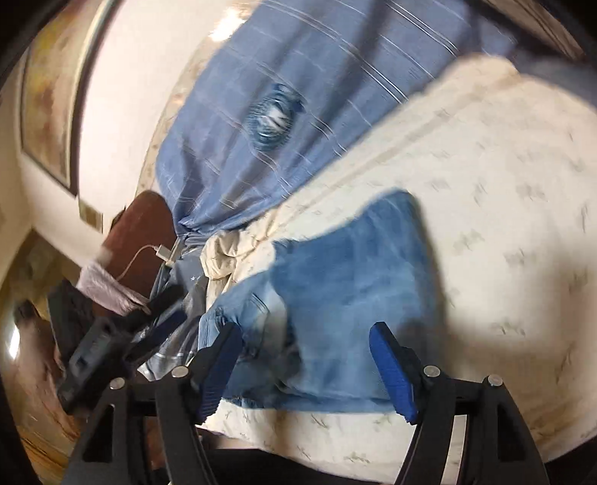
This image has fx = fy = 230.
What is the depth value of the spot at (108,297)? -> 68.0 cm
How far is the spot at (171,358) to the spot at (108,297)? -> 52.1 cm
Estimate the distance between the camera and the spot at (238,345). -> 10.5 cm
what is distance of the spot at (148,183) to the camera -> 103.2 cm
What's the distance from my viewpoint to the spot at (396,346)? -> 8.7 cm
